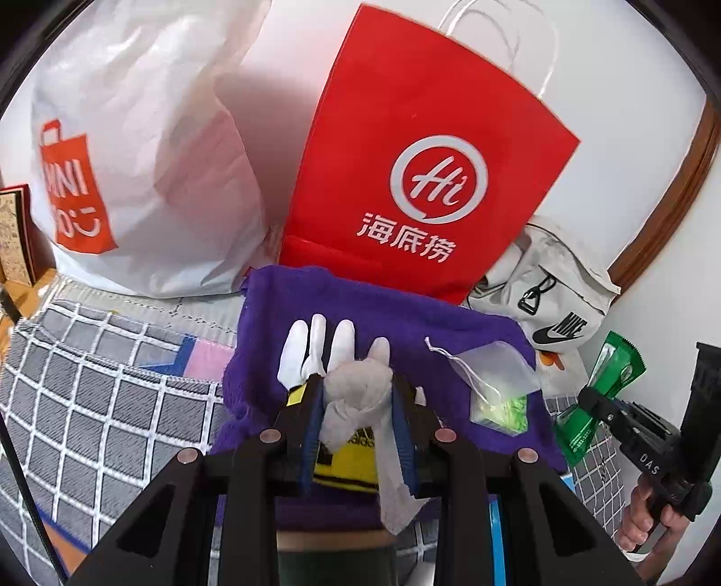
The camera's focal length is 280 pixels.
Query: How far does the camera sit from the spot at (163, 247), in meters? Leave out the unit.
Result: 0.158
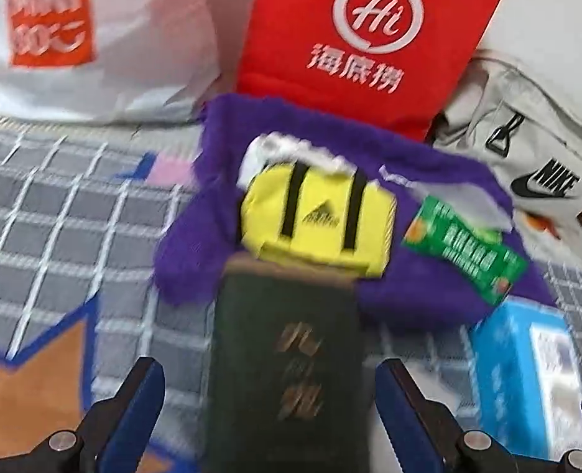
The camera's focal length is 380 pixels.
Query: How far does the camera sit from the spot at (47, 38), in meters? Leave out the unit.
Result: 0.224
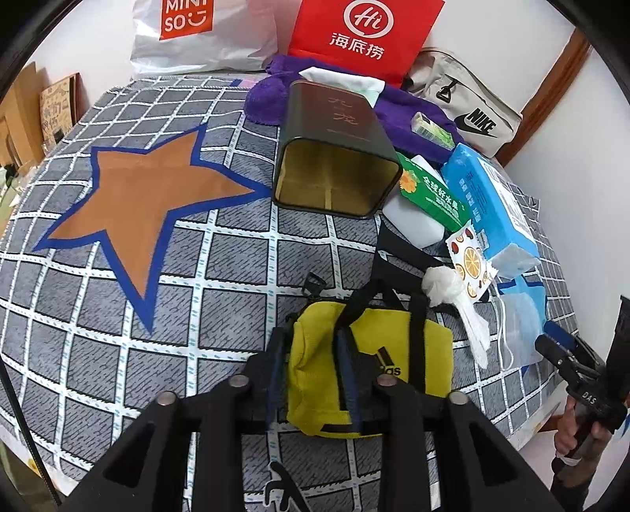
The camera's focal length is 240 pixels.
Query: How far does the camera sit from the spot at (272, 79), in meters? Leave out the unit.
Result: 0.206
